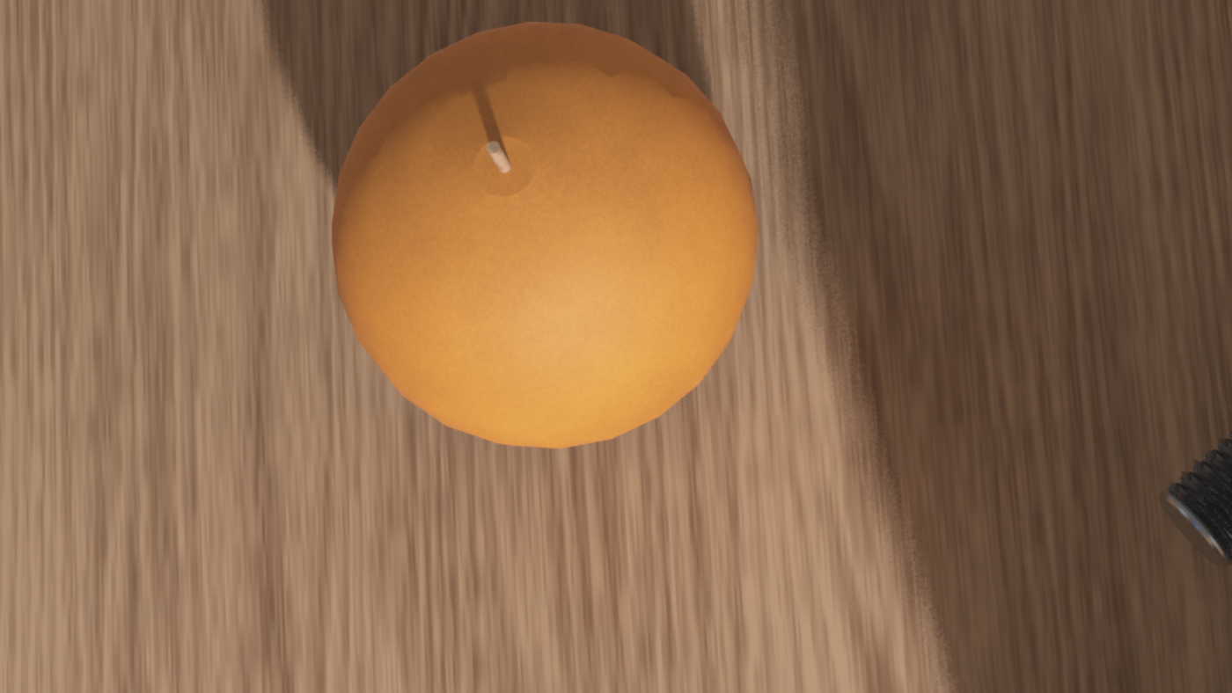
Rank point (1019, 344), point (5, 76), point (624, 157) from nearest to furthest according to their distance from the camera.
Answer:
point (624, 157), point (1019, 344), point (5, 76)

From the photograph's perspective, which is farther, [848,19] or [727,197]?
[848,19]

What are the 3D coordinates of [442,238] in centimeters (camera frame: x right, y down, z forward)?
(-3.3, -2.0, 76.8)

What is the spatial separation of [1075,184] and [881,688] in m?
0.111

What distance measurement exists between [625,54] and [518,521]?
4.05 inches

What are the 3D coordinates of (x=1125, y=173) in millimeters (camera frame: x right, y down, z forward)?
(103, -35, 827)

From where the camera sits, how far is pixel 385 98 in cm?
79.4

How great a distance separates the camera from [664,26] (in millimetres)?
855

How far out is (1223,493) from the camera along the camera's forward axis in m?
0.776

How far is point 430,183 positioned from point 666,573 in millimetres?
100

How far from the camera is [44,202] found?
0.868m

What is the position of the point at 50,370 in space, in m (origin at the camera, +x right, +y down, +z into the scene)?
(-0.119, 0.005, 0.856)

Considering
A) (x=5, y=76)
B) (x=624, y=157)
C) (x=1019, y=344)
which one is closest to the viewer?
(x=624, y=157)

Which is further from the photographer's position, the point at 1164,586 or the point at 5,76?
the point at 5,76

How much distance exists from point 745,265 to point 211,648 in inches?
5.45

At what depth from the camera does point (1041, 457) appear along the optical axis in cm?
81.1

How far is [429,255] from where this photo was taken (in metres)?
0.769

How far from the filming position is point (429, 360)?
2.551 feet

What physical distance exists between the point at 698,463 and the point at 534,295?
75mm

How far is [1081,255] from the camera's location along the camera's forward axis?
0.823m

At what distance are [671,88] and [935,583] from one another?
11.2 cm

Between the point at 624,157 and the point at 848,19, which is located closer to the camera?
the point at 624,157

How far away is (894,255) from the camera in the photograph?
0.830 meters
